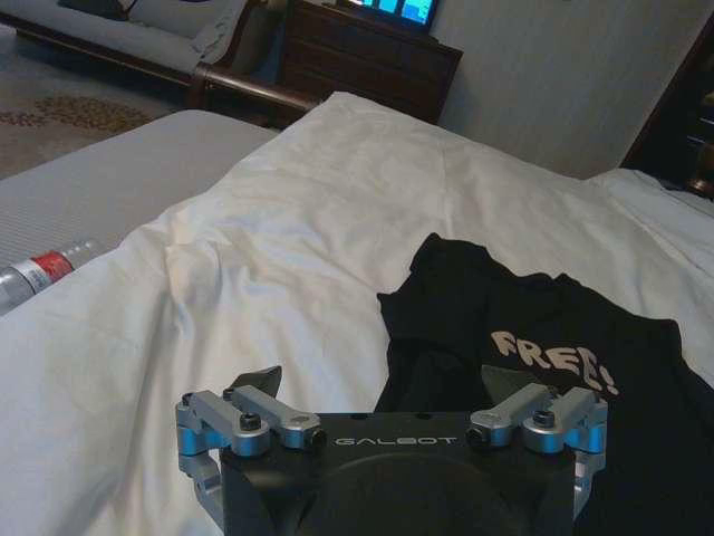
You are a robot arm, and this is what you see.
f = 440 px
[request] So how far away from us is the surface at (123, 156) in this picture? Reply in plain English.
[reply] From the lens, the surface at (123, 156) is about 1.09 meters away.
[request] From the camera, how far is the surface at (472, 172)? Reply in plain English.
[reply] The distance between the camera and the surface at (472, 172) comes out to 1.18 meters.
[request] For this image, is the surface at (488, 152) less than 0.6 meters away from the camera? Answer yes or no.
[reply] no
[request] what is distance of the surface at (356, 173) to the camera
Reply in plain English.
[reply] The estimated depth of the surface at (356, 173) from the camera is 0.91 meters.
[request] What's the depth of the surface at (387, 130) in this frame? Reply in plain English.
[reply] The depth of the surface at (387, 130) is 1.33 meters.
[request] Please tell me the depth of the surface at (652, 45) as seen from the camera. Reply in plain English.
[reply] Along the camera's viewing axis, the surface at (652, 45) is 3.08 meters out.
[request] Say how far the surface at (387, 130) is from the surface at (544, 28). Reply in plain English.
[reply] The surface at (387, 130) and the surface at (544, 28) are 2.52 meters apart.
